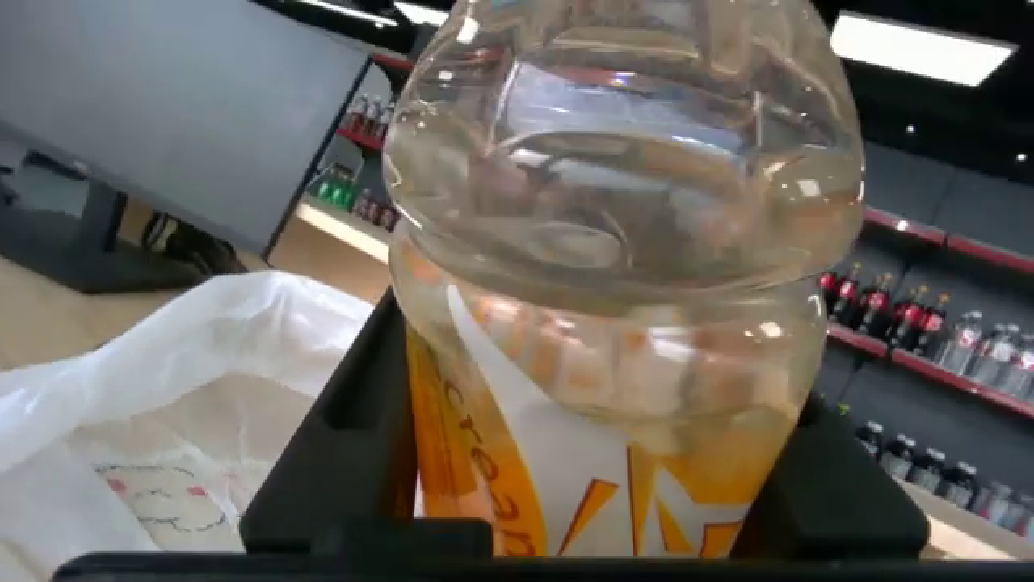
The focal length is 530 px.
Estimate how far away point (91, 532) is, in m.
0.285
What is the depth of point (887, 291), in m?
1.750
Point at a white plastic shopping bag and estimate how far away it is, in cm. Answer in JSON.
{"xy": [149, 425], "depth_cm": 38.7}
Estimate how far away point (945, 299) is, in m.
1.701
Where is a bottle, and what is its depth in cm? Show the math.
Pixel: (928, 340)
Opposite edges: (922, 356), (942, 295)
Apparent size = sqrt((942 - 922)**2 + (356 - 295)**2) = 64 px
Actual size ~ 21.7 cm
Depth = focal length * actual size / apparent size = 530 * 21.7 / 64 = 179.7 cm
